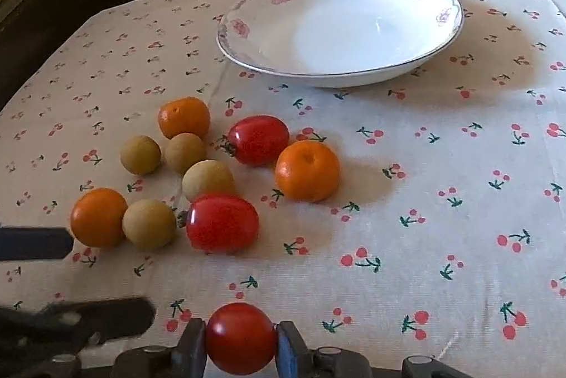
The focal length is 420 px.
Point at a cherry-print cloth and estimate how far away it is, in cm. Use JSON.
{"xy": [496, 231], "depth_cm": 18.1}
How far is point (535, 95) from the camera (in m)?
0.215
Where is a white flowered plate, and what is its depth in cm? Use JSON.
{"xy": [347, 25], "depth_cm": 30.3}
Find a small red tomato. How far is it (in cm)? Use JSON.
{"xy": [242, 340], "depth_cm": 13.4}
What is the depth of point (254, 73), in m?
0.306
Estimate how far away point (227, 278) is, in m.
0.212
